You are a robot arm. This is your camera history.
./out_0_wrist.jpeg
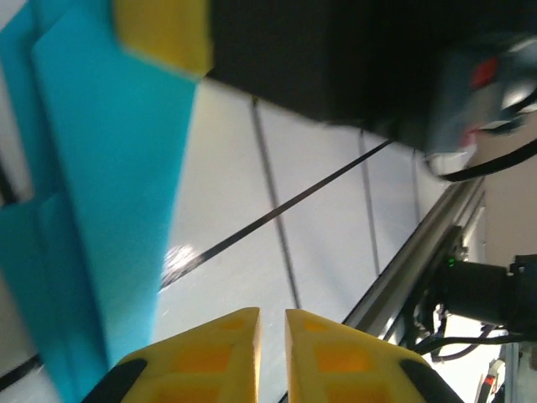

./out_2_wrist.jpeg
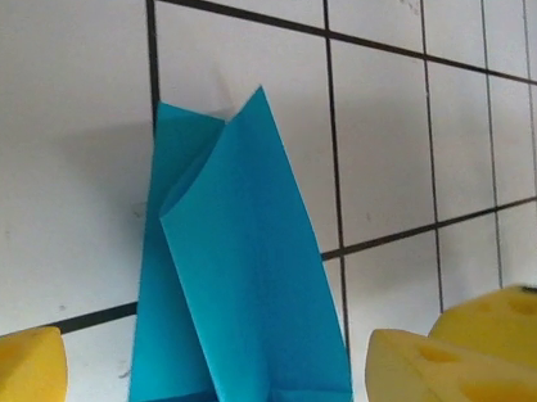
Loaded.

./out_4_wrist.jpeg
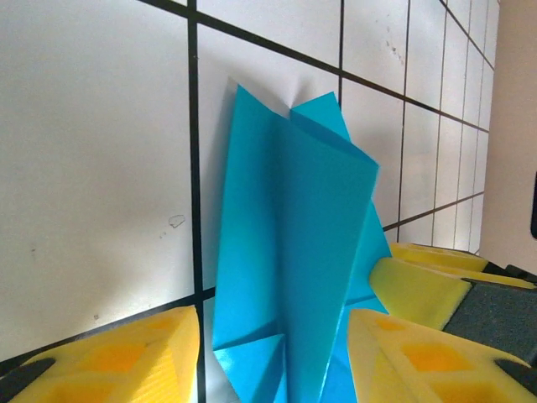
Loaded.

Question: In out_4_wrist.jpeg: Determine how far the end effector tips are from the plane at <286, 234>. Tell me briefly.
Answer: The gap is 50 mm.

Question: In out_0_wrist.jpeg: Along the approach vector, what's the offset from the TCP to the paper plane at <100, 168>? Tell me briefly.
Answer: Roughly 30 mm ahead of the tips.

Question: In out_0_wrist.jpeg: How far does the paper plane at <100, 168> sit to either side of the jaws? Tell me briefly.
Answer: 54 mm left, approximately.

